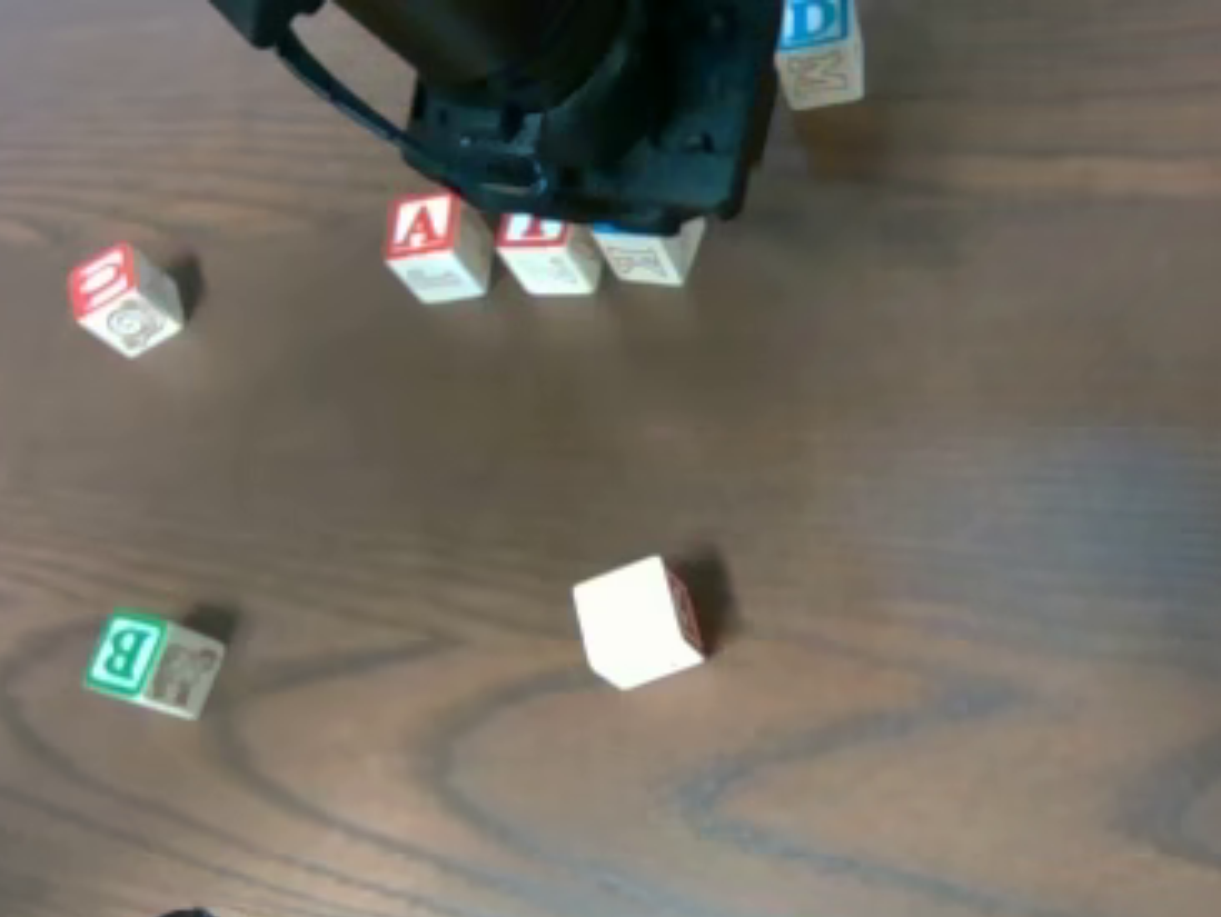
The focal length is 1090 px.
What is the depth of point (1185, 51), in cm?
39.0
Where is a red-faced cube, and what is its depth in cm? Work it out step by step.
Location: (548, 251)
Opposite edges: (502, 255), (598, 255)
Apparent span = 598 - 502 = 96 px
Actual span ≈ 3.6 cm
Depth = focal length * actual span / apparent span = 1090 * 3.6 / 96 = 40.9 cm
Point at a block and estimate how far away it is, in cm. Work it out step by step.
Location: (158, 661)
Opposite edges: (141, 706), (169, 620)
Apparent span = sqrt((169 - 141)^2 + (706 - 620)^2) = 90 px
Actual span ≈ 3.2 cm
Depth = focal length * actual span / apparent span = 1090 * 3.2 / 90 = 38.8 cm
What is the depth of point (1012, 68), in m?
0.41
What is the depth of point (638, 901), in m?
0.34
